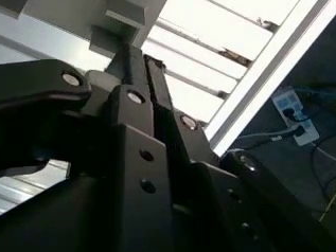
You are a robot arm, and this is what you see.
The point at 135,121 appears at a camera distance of 4.2 inches.
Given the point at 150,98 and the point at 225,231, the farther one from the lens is the point at 150,98.
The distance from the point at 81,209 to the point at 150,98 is 2.3 inches.
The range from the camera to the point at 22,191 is 18.7 inches.
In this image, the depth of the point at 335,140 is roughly 60.5 inches.
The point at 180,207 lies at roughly 3.8 inches from the camera.
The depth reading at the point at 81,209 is 3.1 inches.
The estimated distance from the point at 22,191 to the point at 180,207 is 16.6 inches.
